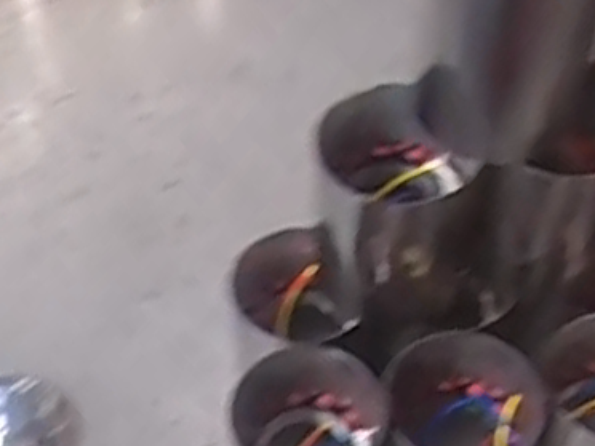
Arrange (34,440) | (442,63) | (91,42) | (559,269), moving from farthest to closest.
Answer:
(91,42)
(559,269)
(442,63)
(34,440)

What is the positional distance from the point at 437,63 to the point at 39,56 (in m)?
0.854

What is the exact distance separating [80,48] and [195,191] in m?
0.387

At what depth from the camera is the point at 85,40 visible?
4.830ft

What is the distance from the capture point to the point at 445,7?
0.729 metres

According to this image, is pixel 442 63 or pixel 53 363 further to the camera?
pixel 53 363

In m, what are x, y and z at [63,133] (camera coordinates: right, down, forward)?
(-0.272, -0.104, 1.221)

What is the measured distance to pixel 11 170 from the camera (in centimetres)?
121.6

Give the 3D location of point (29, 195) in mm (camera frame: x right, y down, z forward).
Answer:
(-305, -31, 1196)

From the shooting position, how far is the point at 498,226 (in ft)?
2.838

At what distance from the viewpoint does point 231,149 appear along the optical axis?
3.966 ft

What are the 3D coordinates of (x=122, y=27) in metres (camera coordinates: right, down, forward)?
(-0.246, -0.274, 1.489)

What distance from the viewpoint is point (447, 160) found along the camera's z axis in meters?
0.827

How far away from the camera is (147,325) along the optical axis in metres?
1.011

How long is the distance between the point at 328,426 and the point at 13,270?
0.399 m

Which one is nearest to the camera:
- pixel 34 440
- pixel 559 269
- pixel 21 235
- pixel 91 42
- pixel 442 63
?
pixel 34 440

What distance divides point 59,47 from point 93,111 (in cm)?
28.6

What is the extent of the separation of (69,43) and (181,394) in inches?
26.09

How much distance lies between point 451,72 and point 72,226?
536mm

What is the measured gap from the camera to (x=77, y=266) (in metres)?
1.106

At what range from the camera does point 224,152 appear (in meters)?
1.210

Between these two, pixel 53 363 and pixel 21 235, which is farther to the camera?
pixel 21 235
